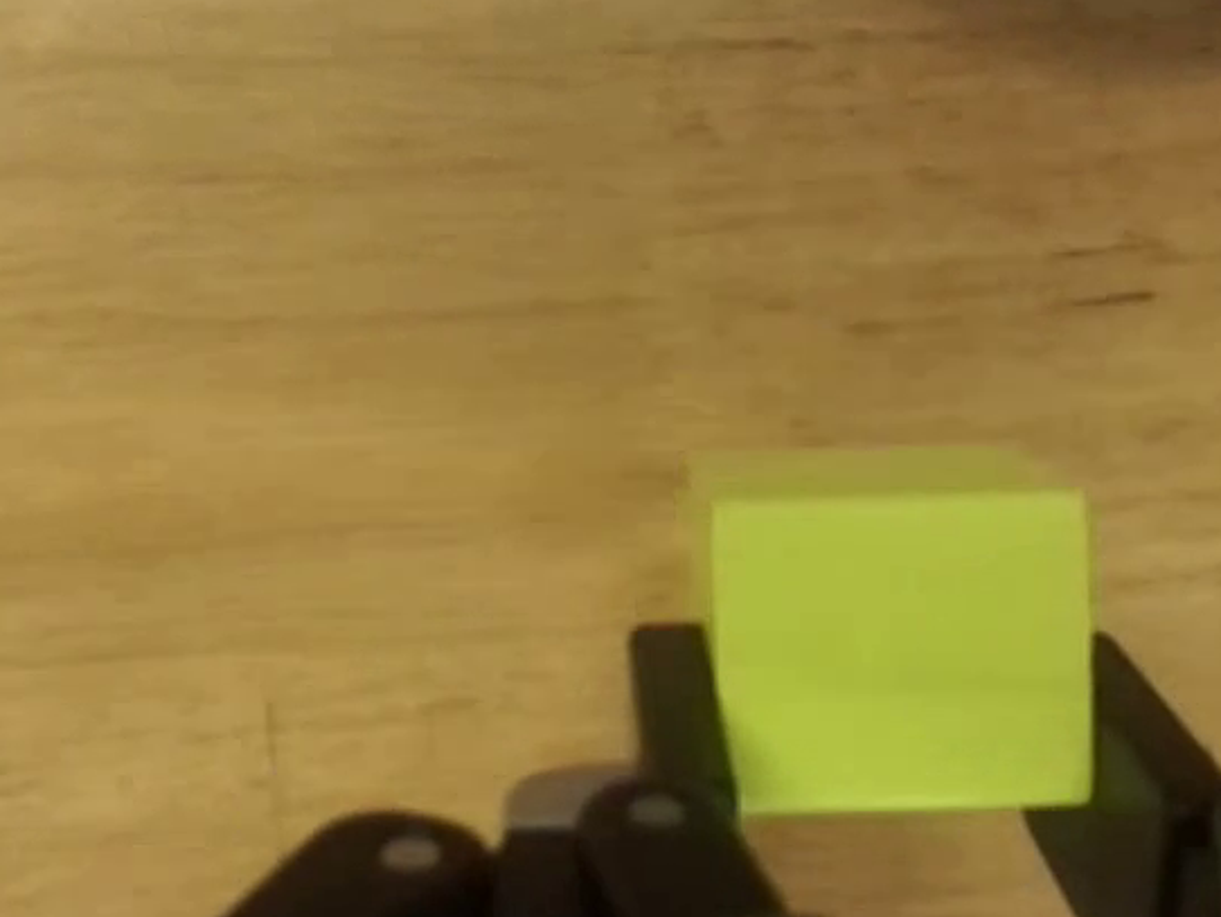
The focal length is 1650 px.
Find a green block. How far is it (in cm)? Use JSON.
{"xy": [899, 604], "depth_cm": 15.4}
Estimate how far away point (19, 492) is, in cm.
19.6
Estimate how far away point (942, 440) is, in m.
0.207
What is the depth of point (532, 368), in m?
0.201
